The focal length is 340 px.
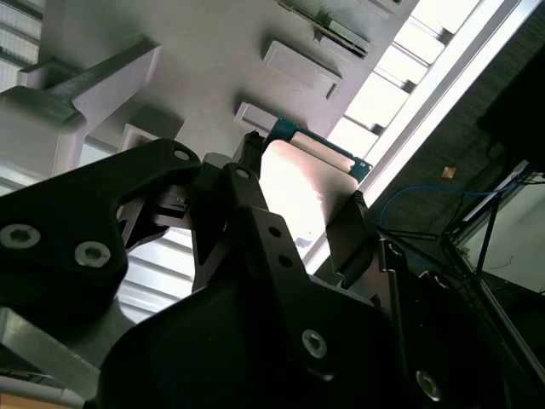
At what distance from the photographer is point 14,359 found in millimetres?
63

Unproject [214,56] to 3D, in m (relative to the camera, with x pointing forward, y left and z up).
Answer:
(0.238, 0.040, 0.103)

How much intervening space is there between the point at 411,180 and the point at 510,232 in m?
0.405

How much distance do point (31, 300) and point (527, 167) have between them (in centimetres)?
118.3

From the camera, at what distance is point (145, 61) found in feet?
0.723

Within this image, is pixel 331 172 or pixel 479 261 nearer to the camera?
pixel 331 172

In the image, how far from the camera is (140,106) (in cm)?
25.7

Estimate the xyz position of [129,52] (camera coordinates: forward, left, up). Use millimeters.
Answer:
(204, 86, 91)

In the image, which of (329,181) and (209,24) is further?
(209,24)

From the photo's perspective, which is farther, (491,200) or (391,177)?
(491,200)

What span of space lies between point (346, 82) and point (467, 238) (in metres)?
1.219

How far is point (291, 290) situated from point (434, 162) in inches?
50.60

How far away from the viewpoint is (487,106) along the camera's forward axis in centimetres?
109.0

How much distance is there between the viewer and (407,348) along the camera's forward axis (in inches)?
2.98

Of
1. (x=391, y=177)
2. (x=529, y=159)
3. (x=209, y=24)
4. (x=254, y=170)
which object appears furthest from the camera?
(x=529, y=159)

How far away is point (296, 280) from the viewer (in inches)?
3.09

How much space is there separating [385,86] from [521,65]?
1075 mm

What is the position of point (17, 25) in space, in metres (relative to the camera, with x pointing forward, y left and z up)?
(0.231, 0.175, 0.122)

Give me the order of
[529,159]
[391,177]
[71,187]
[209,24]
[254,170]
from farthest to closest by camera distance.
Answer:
[529,159]
[391,177]
[209,24]
[254,170]
[71,187]

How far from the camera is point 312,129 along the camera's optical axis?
267mm

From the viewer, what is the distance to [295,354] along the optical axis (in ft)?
0.200

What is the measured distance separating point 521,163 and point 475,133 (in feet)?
0.738

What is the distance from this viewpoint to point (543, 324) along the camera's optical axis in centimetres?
148.7
